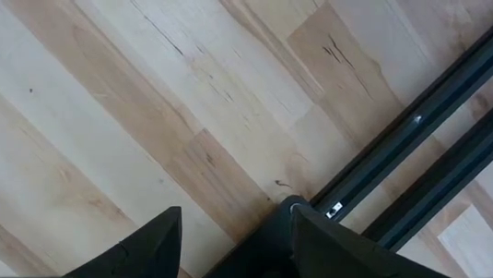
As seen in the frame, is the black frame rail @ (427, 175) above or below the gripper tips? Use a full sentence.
In the frame, the black frame rail @ (427, 175) is above the gripper tips.
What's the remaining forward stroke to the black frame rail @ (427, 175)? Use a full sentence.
In the pointing direction, the distance still to close between the jaws and the black frame rail @ (427, 175) is 5.6 in.
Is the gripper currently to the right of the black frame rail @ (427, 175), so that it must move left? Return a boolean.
false
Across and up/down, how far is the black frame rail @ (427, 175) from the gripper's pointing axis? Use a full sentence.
The sideways and vertical offset from the gripper's axis to the black frame rail @ (427, 175) is 7.0 in to the right and 1.6 in down.
